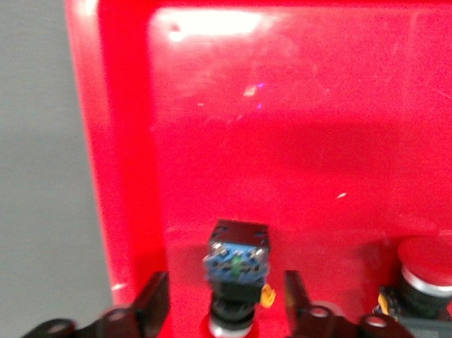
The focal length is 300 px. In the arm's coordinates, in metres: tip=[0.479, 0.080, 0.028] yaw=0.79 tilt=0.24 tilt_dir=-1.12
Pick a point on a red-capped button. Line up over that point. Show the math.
Red-capped button: at (236, 268)
Where the gripper would land: (228, 289)
Offset right in the image ≈ 0.005 m
Offset up in the image ≈ 0.013 m
Image right, in the arm's axes = (cos(yaw), sin(yaw)) = (cos(0.79), sin(0.79)) = (0.704, 0.710)
Image up, in the arm's axes = (-sin(yaw), cos(yaw)) = (-0.710, 0.704)
Move = offset right * image right + offset up * image up = 0.005 * (0.704, 0.710) + 0.013 * (-0.710, 0.704) = (-0.006, 0.013) m
Goal = tip + move = (0.479, 0.080) + (-0.006, 0.013) = (0.473, 0.093) m
Length of the move = sqrt((-0.006)^2 + 0.013^2) = 0.014 m
Lined up before the move (within 0.02 m)? 0.014 < 0.02, so yes
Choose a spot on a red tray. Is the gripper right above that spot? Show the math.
Red tray: at (306, 134)
Where the gripper would land: (228, 289)
Offset right in the image ≈ 0.042 m
Offset up in the image ≈ 0.084 m
Image right, in the arm's axes = (cos(yaw), sin(yaw)) = (cos(0.79), sin(0.79)) = (0.704, 0.710)
Image up, in the arm's axes = (-sin(yaw), cos(yaw)) = (-0.710, 0.704)
Move = offset right * image right + offset up * image up = 0.042 * (0.704, 0.710) + 0.084 * (-0.710, 0.704) = (-0.030, 0.089) m
Goal = tip + move = (0.479, 0.080) + (-0.030, 0.089) = (0.449, 0.169) m
Length of the move = sqrt((-0.030)^2 + 0.089^2) = 0.094 m
Lined up (within 0.02 m)? 0.094 >= 0.02, so no
